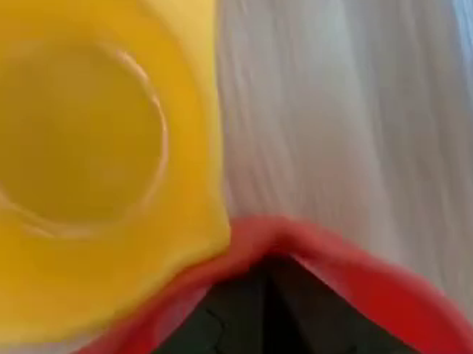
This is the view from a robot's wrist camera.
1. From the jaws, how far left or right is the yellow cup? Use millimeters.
64 mm left
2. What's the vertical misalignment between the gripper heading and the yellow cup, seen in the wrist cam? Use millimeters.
25 mm up
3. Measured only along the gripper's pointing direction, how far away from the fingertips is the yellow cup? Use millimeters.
33 mm
